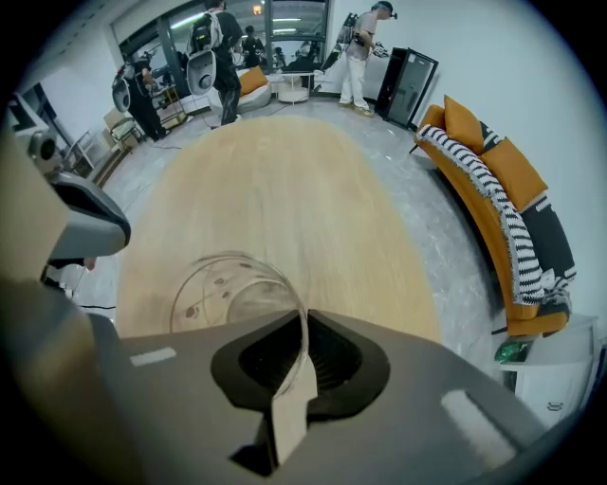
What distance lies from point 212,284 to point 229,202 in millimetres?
124

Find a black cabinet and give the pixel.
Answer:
[408, 85]

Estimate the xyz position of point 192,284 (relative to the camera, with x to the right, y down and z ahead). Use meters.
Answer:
(-0.136, 0.052, 0.139)

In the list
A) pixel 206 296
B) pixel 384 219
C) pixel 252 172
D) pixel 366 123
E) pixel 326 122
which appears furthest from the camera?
pixel 366 123

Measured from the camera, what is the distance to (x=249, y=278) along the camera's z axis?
0.472 ft

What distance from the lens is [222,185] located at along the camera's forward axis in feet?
0.708

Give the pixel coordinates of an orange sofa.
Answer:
(486, 225)

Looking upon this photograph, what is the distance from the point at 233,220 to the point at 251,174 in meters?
0.095

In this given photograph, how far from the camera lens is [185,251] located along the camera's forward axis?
163 millimetres

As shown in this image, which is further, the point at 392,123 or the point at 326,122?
the point at 392,123

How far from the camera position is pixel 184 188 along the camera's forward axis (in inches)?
8.48

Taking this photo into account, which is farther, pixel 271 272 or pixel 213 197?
pixel 213 197

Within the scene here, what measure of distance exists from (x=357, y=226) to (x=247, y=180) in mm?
190

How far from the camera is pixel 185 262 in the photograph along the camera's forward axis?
6.17 inches

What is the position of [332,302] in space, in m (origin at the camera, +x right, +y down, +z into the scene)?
(0.026, 0.066, 0.144)

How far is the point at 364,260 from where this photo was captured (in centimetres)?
16.6

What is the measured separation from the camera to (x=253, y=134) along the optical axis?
0.961ft

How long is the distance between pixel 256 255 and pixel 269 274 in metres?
0.033

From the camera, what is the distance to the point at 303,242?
17.4 centimetres
